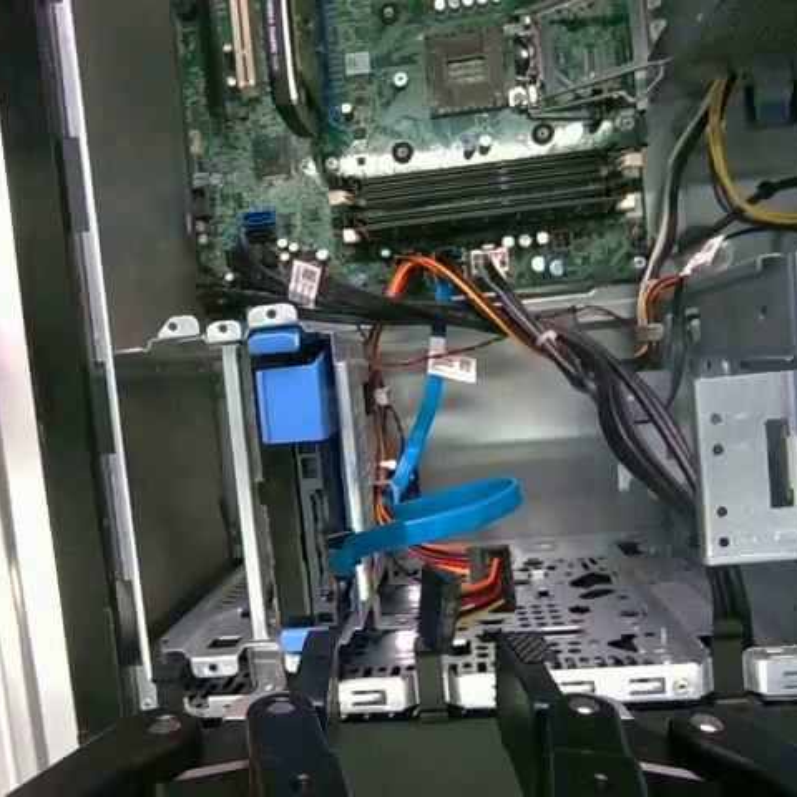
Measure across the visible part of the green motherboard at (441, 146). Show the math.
Physical size: about 24.3 cm
Opposite edges: (190, 146), (640, 146)
Apparent size = 640 - 190 = 450 px
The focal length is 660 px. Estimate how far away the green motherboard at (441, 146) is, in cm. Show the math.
Distance from the camera = focal length * physical size / apparent size = 660 * 24.3 / 450 = 35.6 cm
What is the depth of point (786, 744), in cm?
10.0
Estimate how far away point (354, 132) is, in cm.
36.0
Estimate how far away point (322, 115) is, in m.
0.345
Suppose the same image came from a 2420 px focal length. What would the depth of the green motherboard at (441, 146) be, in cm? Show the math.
Distance from the camera = focal length * physical size / apparent size = 2420 * 24.3 / 450 = 130.7 cm
